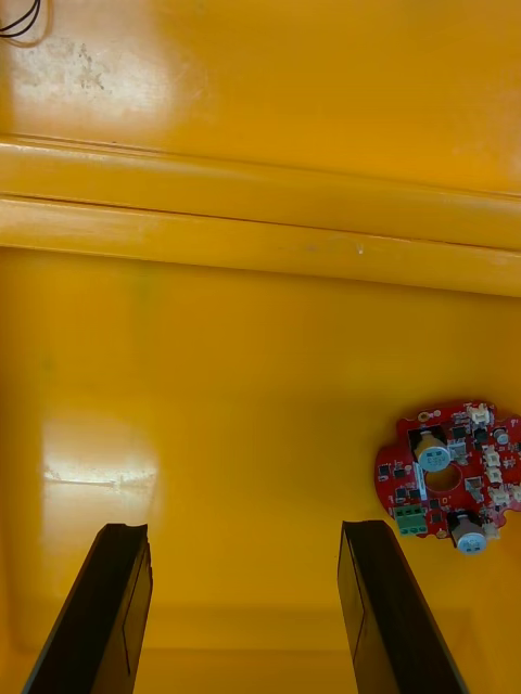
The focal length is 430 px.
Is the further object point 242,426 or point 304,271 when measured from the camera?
point 242,426

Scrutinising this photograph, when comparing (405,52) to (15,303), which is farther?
(15,303)

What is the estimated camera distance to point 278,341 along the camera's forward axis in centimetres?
21.4

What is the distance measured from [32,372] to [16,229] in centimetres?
10.5

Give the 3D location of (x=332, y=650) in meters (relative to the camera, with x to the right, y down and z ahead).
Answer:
(0.057, 0.217, 0.292)

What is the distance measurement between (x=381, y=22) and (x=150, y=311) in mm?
157

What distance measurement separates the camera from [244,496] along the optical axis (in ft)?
0.802

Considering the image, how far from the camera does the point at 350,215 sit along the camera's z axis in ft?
0.437

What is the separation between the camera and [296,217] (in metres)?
0.133

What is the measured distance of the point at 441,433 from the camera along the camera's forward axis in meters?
0.223

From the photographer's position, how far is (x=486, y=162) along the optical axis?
191 millimetres

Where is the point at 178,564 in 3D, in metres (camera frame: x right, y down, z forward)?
(-0.044, 0.140, 0.259)

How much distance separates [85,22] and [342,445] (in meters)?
0.229

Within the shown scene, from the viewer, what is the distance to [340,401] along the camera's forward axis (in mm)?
228

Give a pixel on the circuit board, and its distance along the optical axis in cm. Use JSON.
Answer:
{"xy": [449, 487], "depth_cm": 24.1}

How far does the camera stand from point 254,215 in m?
0.132

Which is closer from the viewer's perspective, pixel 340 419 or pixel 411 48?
pixel 411 48

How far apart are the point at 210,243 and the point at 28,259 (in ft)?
0.354
